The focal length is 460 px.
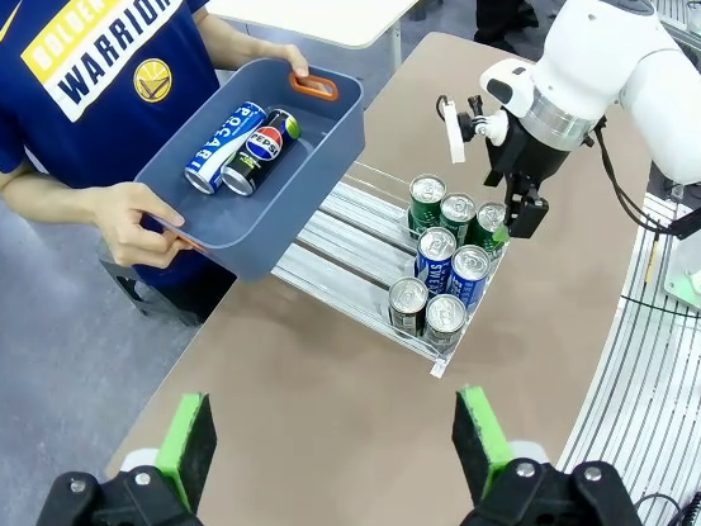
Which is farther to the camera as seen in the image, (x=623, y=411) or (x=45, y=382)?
(x=45, y=382)

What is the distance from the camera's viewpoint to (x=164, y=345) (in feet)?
5.572

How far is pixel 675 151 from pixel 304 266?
575 mm

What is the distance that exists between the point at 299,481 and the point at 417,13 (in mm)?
2648

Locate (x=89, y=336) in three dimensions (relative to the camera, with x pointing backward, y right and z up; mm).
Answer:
(-1737, -1124, -321)

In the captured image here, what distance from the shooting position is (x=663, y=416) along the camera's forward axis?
2.262ft

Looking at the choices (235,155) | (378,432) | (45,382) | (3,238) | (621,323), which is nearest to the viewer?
(235,155)

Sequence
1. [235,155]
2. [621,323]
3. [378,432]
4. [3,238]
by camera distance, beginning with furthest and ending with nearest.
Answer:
[3,238] → [621,323] → [378,432] → [235,155]

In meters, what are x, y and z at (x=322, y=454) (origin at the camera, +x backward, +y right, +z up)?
(-0.626, -0.039, -0.279)

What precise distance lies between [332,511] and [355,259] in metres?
0.400

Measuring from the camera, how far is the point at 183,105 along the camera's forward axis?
0.644 m

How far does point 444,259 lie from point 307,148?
23.4cm

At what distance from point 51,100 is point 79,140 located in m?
0.076

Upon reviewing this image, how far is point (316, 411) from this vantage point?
65.7 cm

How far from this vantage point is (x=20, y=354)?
1716mm

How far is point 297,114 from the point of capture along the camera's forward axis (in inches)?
24.97

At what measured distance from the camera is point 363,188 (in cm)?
82.3

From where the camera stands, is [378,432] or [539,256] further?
[539,256]

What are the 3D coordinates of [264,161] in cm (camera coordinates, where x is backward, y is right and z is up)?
(-56.1, -10.8, 12.8)

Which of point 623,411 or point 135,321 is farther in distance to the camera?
point 135,321

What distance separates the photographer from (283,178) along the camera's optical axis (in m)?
0.585

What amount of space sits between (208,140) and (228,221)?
0.394 feet

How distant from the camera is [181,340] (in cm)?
170.2
